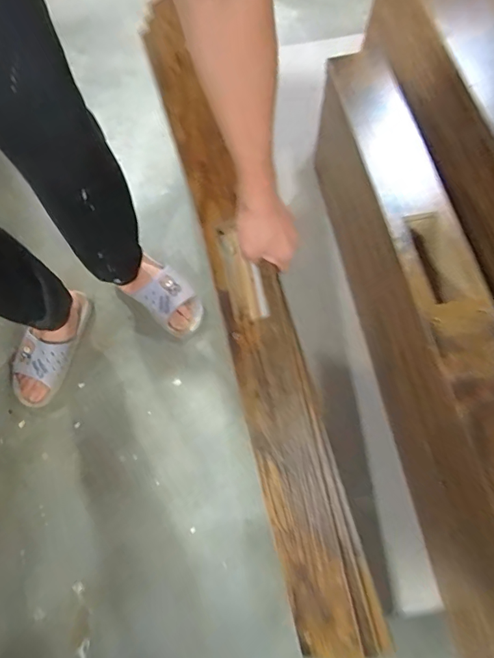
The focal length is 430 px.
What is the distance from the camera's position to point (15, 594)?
752 mm

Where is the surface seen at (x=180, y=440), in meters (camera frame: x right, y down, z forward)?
(-0.130, 0.216, 0.832)

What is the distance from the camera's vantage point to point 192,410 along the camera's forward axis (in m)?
0.85

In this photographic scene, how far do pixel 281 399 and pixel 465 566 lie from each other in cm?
29.3

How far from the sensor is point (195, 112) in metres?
0.54

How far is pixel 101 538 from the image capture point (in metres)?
0.78

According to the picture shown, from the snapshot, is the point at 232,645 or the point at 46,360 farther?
the point at 46,360

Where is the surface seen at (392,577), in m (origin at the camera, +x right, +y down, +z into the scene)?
(0.206, 0.353, 0.617)

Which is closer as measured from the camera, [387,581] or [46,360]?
[387,581]

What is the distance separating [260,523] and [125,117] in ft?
3.37

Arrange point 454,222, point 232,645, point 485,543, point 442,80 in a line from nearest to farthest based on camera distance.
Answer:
point 485,543 → point 454,222 → point 442,80 → point 232,645

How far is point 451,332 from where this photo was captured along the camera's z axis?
50.0cm

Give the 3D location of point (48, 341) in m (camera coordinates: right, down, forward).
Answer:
(-0.395, 0.026, 0.842)

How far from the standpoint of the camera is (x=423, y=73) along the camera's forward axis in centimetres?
63.6

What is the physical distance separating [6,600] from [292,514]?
57.0cm

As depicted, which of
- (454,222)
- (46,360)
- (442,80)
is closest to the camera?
(454,222)

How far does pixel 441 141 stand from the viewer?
634 millimetres

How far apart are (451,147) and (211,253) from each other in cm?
38.7

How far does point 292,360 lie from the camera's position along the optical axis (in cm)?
53.4

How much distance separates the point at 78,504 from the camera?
2.614 feet

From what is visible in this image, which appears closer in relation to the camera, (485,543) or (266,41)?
(266,41)

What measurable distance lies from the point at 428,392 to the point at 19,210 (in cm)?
107.0

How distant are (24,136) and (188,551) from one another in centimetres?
70.1
